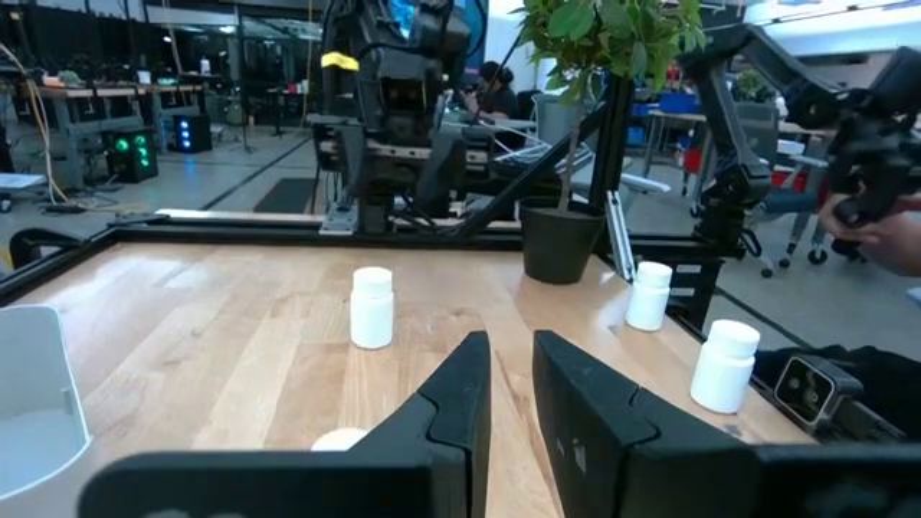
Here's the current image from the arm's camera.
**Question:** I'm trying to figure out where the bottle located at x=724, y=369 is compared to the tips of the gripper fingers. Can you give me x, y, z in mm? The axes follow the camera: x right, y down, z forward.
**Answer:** 205, 67, 274

